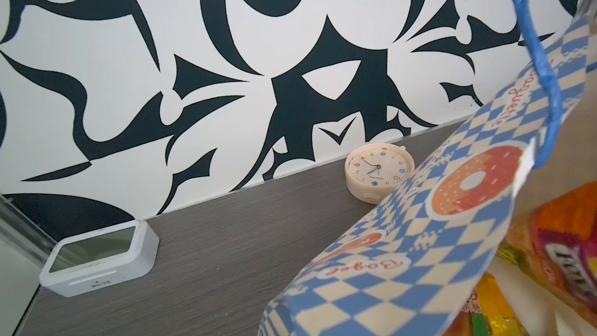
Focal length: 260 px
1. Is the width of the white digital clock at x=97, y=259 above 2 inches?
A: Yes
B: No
A
